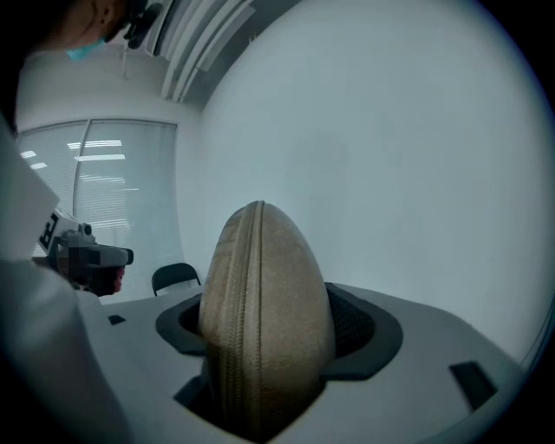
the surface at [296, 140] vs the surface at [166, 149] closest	The surface at [296, 140]
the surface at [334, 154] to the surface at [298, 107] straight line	271 mm
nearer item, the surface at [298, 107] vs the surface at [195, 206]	The surface at [298, 107]
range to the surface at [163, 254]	1047 mm
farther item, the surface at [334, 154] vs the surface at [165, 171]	The surface at [165, 171]
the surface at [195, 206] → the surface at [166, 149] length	755 mm
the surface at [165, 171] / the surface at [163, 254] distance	875 mm
